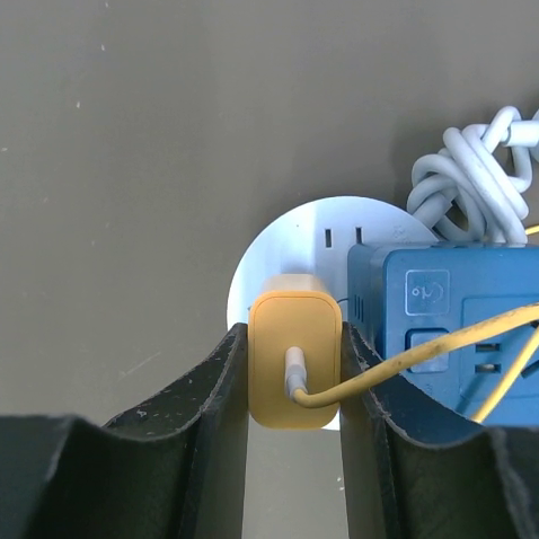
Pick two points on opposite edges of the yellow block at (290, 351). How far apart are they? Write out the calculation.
Real span ≈ 2.6 cm
Opposite edges: (248, 351), (339, 351)
Apparent span = 339 - 248 = 91 px
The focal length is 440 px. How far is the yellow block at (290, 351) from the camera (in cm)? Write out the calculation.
Distance = focal length × real span / apparent span = 440 × 2.6 / 91 = 12.6 cm
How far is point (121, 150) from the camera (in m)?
0.202
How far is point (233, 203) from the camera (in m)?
0.208
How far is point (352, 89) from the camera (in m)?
0.209
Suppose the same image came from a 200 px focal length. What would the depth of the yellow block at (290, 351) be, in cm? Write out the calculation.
Distance = focal length × real span / apparent span = 200 × 2.6 / 91 = 5.7 cm
